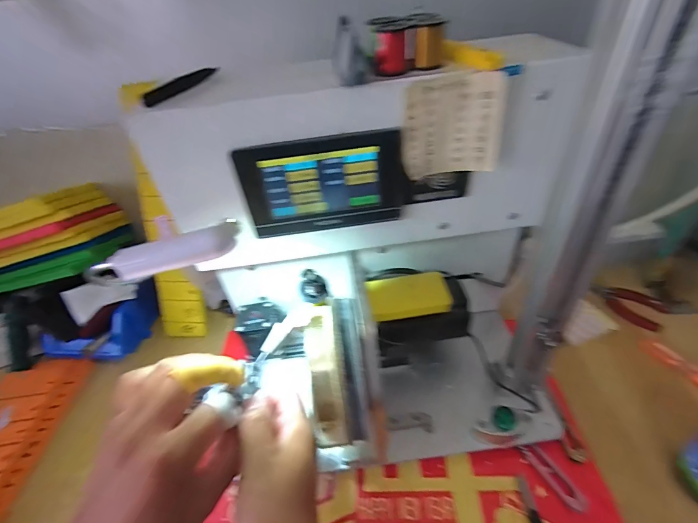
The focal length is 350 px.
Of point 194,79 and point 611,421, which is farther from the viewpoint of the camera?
point 611,421

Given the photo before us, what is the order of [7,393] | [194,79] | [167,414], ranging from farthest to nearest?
1. [7,393]
2. [194,79]
3. [167,414]

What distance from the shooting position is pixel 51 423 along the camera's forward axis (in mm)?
456

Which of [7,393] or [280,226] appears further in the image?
[7,393]

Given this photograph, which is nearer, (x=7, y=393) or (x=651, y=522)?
(x=651, y=522)

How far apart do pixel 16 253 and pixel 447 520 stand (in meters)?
0.688

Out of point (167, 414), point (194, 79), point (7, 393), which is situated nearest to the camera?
point (167, 414)

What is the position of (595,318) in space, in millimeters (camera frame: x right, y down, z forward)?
(336, 78, 481)

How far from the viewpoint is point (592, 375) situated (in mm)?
435

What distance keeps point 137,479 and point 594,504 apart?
38.9 centimetres

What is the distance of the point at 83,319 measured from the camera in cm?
48.1

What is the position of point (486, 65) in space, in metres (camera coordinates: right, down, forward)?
(0.098, -0.140, 0.252)

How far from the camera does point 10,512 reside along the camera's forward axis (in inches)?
14.94

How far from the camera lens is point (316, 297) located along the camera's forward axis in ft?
1.038

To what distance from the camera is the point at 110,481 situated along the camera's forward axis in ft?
0.691

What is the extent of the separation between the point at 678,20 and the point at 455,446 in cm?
37.9

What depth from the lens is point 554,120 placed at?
26.6cm

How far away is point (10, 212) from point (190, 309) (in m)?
0.286

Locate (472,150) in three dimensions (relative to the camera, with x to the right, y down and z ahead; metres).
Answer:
(0.101, -0.090, 0.289)

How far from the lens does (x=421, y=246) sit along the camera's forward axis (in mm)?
441

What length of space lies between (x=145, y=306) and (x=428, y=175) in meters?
0.443

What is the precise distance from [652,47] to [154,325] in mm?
605

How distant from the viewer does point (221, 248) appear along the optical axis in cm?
22.2
